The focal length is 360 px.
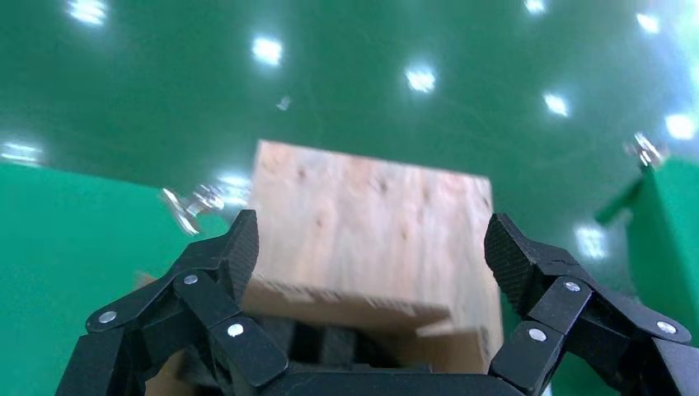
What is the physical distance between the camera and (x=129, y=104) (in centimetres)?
53.5

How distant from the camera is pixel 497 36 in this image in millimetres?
674

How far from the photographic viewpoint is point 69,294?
0.418 m

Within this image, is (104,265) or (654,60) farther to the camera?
(654,60)

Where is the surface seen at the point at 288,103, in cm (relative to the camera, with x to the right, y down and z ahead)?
(-10.2, -15.7, 57.4)

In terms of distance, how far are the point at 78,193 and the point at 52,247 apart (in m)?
0.072

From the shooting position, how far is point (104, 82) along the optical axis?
53.9 cm

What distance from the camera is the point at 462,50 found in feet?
2.143

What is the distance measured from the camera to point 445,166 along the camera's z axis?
580 mm

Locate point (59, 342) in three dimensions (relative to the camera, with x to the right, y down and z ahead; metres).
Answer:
(-0.330, 0.159, 0.402)

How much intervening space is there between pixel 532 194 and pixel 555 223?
2.29 inches

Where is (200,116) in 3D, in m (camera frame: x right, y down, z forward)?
(-0.230, -0.130, 0.546)

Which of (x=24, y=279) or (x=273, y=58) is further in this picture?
(x=273, y=58)

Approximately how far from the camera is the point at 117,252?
440 millimetres

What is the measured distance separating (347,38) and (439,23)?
180 mm

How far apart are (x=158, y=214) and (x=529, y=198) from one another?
1.824 ft

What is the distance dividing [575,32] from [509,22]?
0.140 meters

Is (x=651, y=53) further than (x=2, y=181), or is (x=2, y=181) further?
(x=651, y=53)

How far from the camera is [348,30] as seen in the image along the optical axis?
634 millimetres

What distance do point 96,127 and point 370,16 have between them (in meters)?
0.483

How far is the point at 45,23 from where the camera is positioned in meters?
0.554
